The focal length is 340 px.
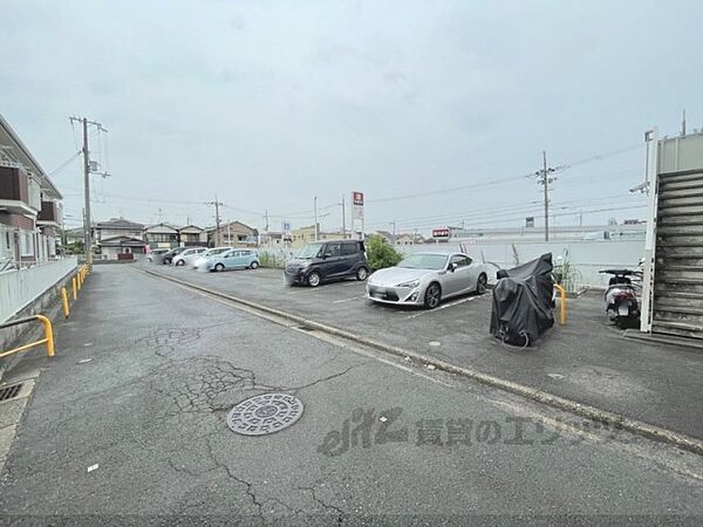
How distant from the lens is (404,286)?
773 cm

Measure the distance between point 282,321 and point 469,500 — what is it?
551 cm

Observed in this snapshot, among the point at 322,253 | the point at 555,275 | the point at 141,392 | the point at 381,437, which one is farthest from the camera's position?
the point at 322,253

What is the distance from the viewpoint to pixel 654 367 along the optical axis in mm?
4168

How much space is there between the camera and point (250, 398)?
352 cm

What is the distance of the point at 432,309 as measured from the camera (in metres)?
7.90

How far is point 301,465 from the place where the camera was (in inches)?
96.3

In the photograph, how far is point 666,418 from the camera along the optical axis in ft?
9.73

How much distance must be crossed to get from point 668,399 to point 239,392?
4.36 m

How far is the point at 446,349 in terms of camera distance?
198 inches

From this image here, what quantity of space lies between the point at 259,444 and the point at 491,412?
2119mm

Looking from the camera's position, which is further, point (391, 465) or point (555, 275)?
point (555, 275)

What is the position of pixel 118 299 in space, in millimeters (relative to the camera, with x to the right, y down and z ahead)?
(-7381, 1134, 10664)

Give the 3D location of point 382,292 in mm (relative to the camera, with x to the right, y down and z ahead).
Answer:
(741, 685, 8016)

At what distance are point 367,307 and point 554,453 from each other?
19.3ft

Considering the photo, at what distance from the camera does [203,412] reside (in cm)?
325

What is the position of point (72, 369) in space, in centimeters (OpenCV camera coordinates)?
(-376, 143, 452)

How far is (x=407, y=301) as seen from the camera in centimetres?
768

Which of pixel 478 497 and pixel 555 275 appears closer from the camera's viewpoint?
pixel 478 497

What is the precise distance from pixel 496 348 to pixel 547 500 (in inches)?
122

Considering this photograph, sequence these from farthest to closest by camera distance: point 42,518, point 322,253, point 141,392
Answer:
point 322,253
point 141,392
point 42,518

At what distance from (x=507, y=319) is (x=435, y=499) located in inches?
144

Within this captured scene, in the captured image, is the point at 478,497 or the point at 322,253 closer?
the point at 478,497
